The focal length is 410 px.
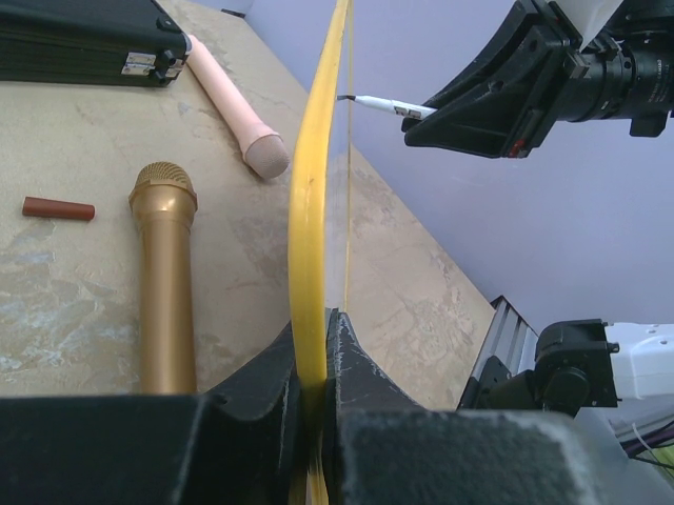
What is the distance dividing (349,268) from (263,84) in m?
0.35

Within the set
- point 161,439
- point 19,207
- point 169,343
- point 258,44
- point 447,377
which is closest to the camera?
point 161,439

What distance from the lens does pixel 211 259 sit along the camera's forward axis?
1.151 feet

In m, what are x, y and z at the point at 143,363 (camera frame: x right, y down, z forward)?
(-0.120, 0.065, 0.244)

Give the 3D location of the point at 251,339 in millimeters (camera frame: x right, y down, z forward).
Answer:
(-74, 67, 327)

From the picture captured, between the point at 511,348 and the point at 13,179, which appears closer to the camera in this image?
the point at 13,179

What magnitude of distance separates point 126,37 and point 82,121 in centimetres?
9.1

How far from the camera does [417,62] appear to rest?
68.2cm

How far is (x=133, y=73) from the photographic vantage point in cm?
40.5

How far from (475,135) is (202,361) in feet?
0.89

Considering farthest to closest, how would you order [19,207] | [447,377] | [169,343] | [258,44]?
[258,44], [447,377], [19,207], [169,343]

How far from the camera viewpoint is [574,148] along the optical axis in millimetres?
612

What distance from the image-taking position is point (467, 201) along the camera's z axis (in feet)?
2.31

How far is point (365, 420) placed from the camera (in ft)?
0.13

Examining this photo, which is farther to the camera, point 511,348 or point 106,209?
point 511,348

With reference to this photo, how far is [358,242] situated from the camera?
1.743ft

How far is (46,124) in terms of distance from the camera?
32.4 centimetres

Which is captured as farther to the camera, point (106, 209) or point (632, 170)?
point (632, 170)

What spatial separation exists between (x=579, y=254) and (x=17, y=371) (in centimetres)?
70.0

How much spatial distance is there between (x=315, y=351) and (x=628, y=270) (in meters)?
0.69

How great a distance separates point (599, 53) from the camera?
0.965 feet

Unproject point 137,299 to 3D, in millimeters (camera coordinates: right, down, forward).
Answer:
(-144, 30, 284)

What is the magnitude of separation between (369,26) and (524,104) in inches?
19.92
